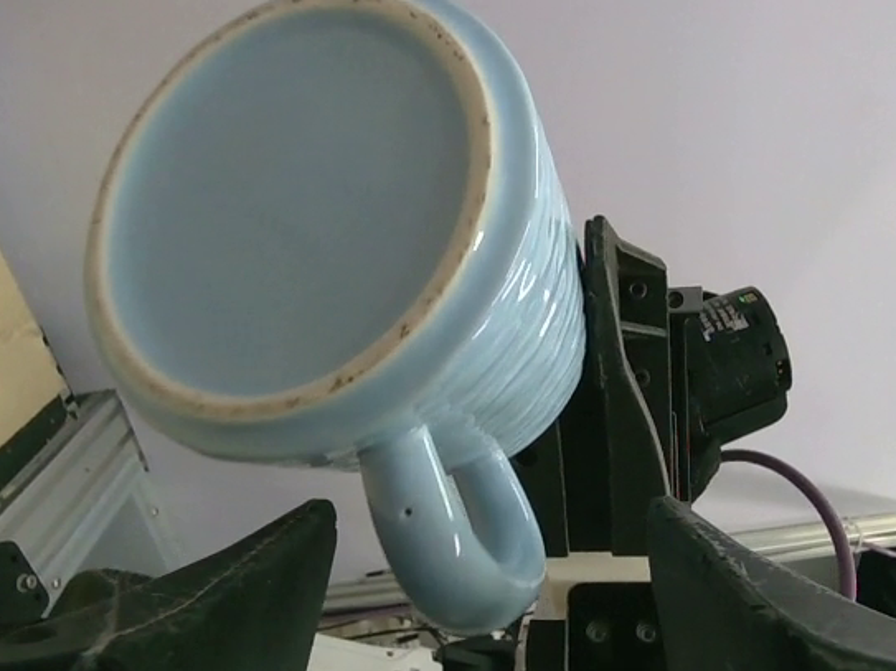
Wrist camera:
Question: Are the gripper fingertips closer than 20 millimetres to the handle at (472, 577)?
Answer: No.

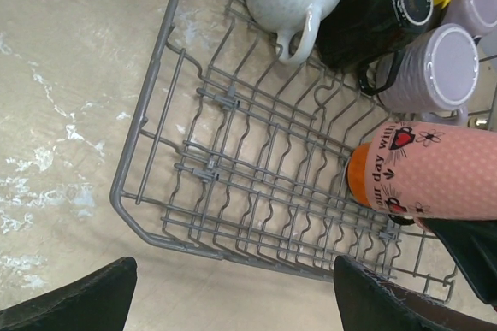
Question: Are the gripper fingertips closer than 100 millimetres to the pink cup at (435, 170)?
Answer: No.

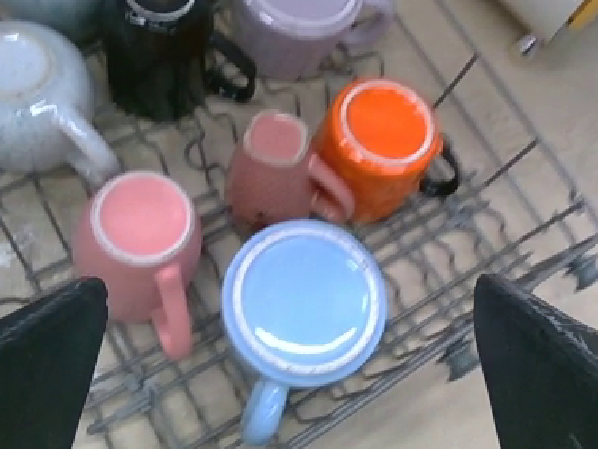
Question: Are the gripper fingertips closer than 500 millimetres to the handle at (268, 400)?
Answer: Yes.

